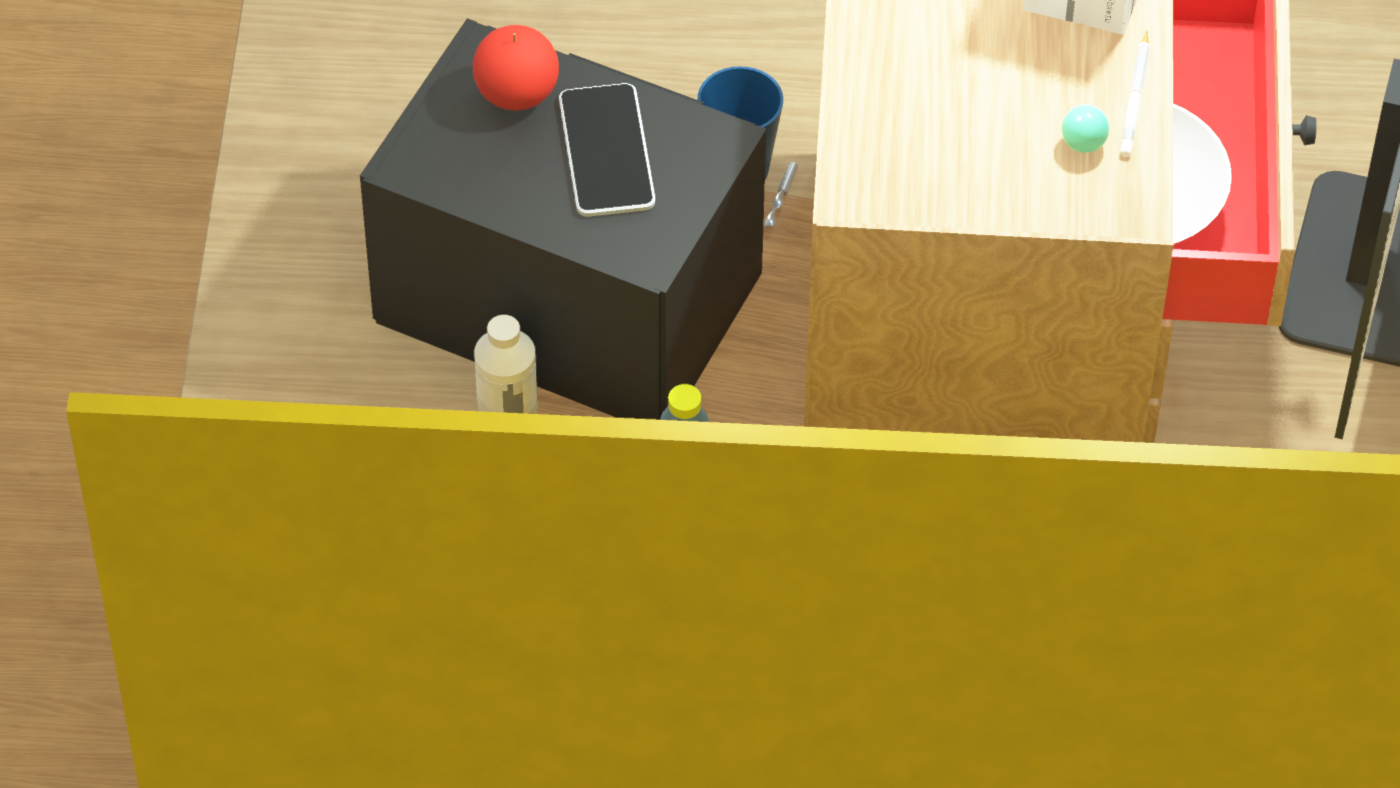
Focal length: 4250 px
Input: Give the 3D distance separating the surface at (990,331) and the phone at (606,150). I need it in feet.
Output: 1.3 ft.
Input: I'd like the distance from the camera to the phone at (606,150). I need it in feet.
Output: 13.0 ft.
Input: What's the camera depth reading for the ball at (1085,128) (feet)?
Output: 12.3 ft.
